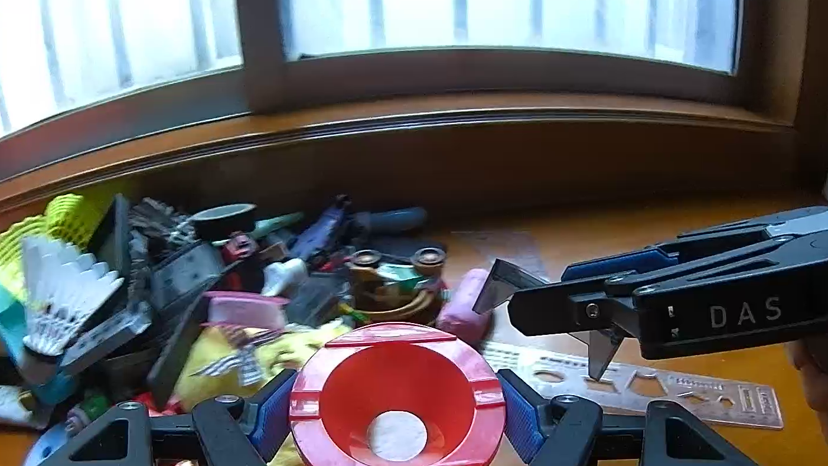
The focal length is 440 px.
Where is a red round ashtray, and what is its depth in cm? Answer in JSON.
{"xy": [399, 435], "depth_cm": 13.8}
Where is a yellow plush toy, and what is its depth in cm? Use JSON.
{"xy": [248, 361], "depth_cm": 18.3}
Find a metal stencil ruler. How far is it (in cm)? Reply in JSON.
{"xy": [656, 388], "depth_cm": 21.5}
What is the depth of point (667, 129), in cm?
38.5
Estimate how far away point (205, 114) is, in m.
0.422
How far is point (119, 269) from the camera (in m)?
0.234
